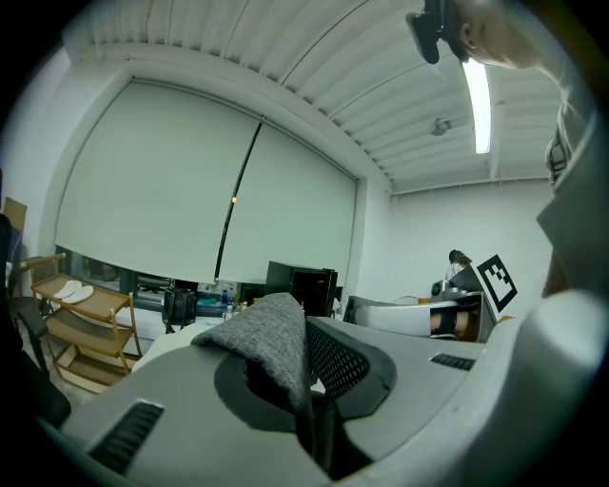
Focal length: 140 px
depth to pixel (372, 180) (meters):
2.20
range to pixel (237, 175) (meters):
1.18
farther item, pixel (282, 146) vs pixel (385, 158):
pixel (385, 158)
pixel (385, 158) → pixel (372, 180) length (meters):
0.43
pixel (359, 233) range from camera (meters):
2.07
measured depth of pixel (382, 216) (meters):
2.38
